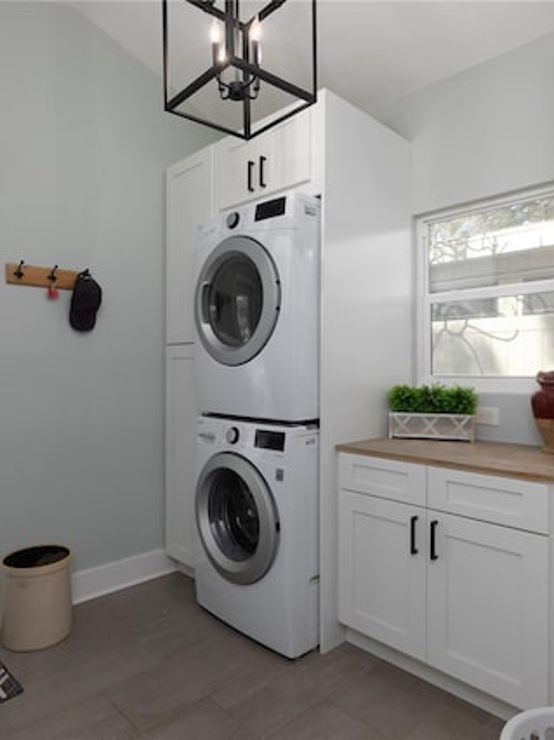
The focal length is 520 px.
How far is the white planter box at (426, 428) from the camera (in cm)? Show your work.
Opposite edges: (388, 425), (475, 428)
Real size ≈ 39.3 cm
Apparent size = sqrt((475 - 388)^2 + (428 - 425)^2) = 87 px
Depth = focal length * real size / apparent size = 520 * 39.3 / 87 = 234.9 cm
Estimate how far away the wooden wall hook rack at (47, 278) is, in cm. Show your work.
Opposite edges: (4, 271), (77, 279)
Real size ≈ 36.2 cm
Apparent size = sqrt((77 - 4)^2 + (279 - 271)^2) = 73 px
Depth = focal length * real size / apparent size = 520 * 36.2 / 73 = 257.9 cm
